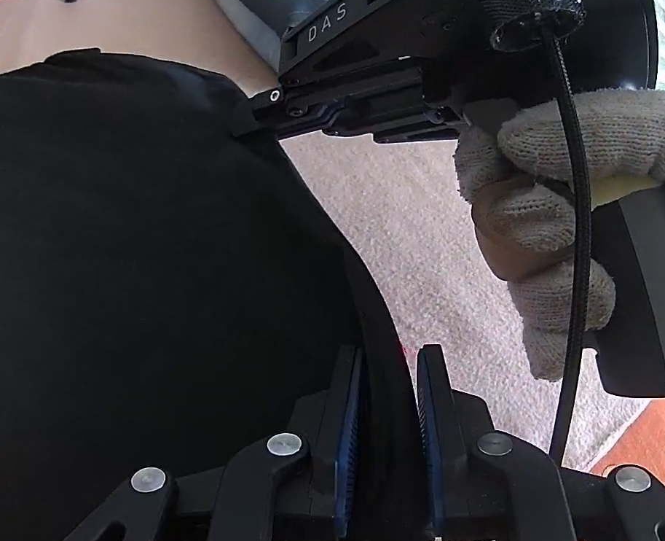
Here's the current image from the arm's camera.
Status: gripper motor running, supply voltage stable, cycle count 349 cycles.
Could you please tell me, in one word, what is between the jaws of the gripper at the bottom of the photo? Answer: Fabric
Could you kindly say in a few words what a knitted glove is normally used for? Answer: Covering and protecting the hand
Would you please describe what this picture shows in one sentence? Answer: A piece of black cloth is at the jaws of two black grippers above a pale, fuzzy surface.
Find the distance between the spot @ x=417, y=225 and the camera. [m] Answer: Approximately 0.245 m
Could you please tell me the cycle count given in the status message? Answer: The cycle count is 349 cycles.
